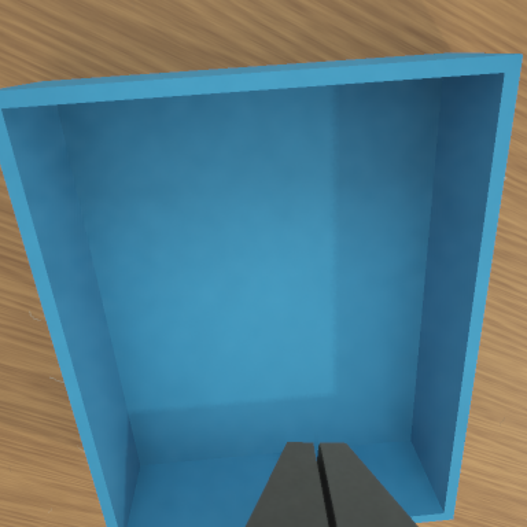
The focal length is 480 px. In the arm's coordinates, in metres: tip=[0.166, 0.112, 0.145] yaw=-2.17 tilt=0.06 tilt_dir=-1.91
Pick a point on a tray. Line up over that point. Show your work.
Tray: at (262, 268)
Spot straight below the gripper: (272, 263)
Offset right in the picture ≈ -0.003 m
Offset up in the picture ≈ -0.002 m
Picture right, in the arm's axes = (cos(yaw), sin(yaw)) = (cos(-2.17), sin(-2.17)) = (-0.564, -0.826)
Picture up, in the arm's axes = (-sin(yaw), cos(yaw)) = (0.826, -0.564)
Move = offset right × picture right + offset up × picture up = -0.003 × (-0.564, -0.826) + (-0.002) × (0.826, -0.564) = (0.000, 0.004) m
Target = tip + move = (0.166, 0.112) + (0.000, 0.004) = (0.166, 0.116) m
Distance to move = √(0.000² + 0.004²) = 0.004 m
Lined up before moving (within 0.02 m)? 0.004 < 0.02, so yes
